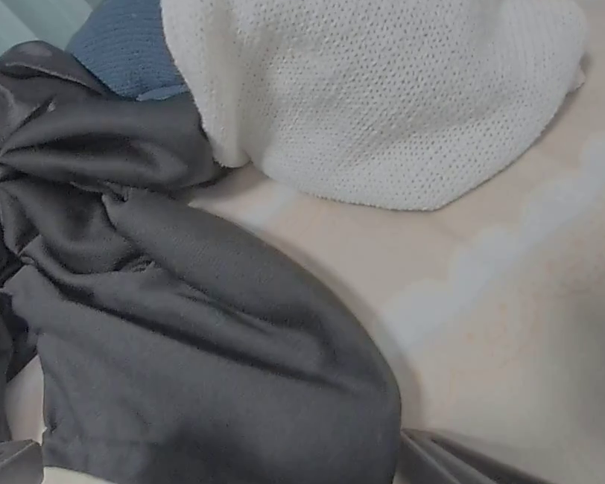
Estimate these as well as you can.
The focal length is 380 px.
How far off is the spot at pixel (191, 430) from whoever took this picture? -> 10.2 centimeters
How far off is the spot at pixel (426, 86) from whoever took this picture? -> 11.4 centimeters
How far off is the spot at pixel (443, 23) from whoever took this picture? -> 11.0 centimeters
